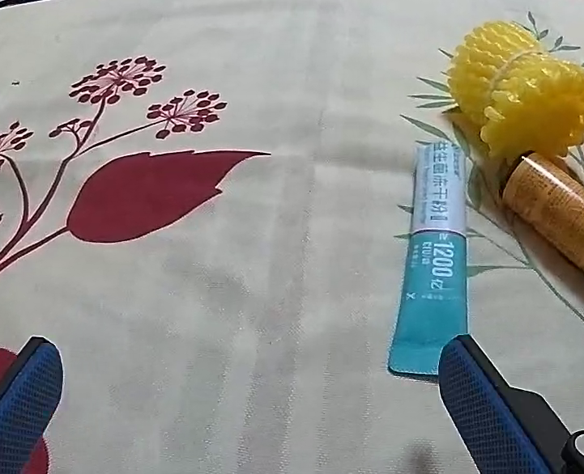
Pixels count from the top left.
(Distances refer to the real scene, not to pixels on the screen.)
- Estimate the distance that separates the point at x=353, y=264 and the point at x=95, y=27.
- Best guess: 28.6 centimeters.
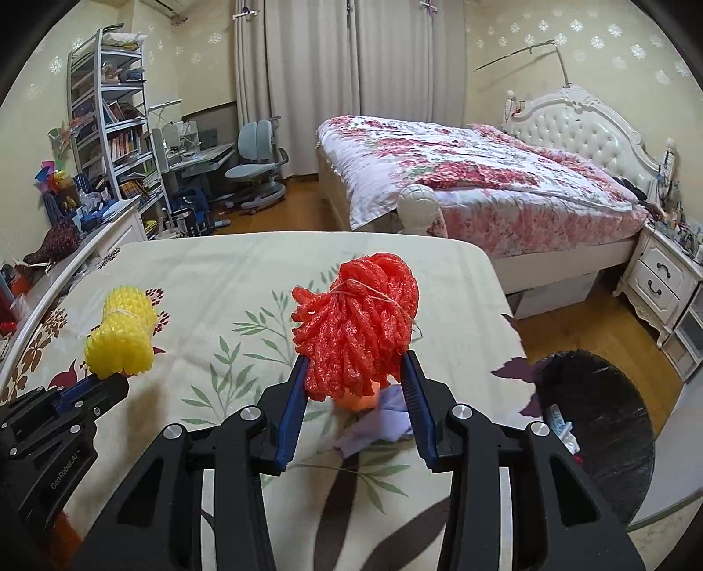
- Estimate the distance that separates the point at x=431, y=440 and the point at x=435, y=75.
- Best guess: 335.8 centimeters.
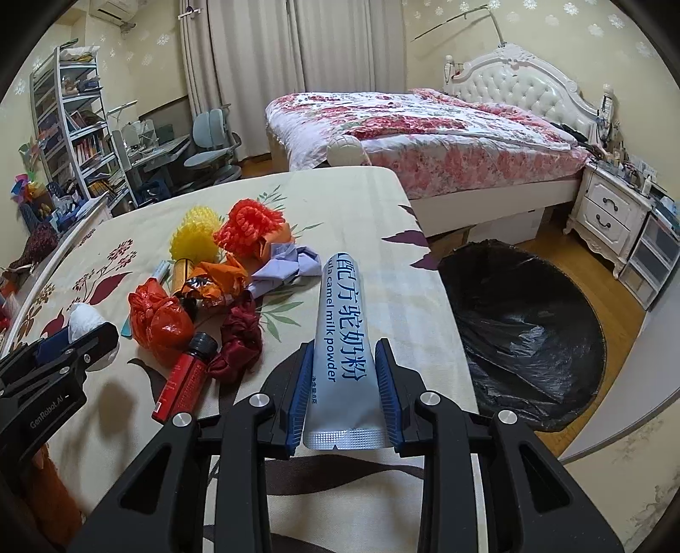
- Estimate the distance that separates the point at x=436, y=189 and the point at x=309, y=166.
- Best guess: 41.7 centimeters.
